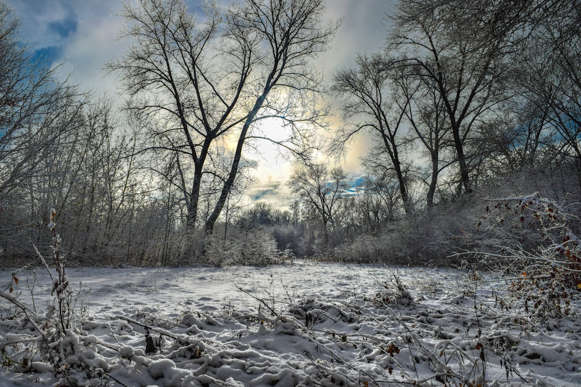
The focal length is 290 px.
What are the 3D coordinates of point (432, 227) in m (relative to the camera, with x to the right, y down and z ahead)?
(6.17, 1.46, 12.78)

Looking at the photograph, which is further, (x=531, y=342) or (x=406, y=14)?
(x=406, y=14)

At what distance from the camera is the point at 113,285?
20.1 ft

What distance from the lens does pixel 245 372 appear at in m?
2.46

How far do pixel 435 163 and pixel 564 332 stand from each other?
15516mm

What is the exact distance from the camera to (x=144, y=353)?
2648mm

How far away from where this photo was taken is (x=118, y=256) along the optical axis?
11.6 meters

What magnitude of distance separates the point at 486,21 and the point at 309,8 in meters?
10.7

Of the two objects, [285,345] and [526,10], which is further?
[526,10]

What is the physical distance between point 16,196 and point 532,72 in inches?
616

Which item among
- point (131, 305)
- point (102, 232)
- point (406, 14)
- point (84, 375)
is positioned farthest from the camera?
point (102, 232)

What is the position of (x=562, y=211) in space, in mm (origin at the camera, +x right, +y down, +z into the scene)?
(3125, 207, 3385)

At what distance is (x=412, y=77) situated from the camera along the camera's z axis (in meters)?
17.0

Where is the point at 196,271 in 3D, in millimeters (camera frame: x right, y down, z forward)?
(-3244, 2692, 10172)

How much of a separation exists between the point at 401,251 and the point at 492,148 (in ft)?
22.1

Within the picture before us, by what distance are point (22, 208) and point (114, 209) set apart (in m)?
6.09

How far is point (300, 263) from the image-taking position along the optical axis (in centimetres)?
1669

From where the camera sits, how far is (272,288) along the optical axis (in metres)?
6.81

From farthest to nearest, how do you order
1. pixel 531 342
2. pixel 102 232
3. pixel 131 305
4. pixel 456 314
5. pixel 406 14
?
1. pixel 102 232
2. pixel 406 14
3. pixel 131 305
4. pixel 456 314
5. pixel 531 342

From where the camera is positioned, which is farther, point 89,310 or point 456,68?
point 456,68

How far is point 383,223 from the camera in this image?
25.8 metres

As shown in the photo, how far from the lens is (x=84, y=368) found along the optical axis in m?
2.24

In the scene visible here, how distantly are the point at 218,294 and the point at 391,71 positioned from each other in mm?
15775
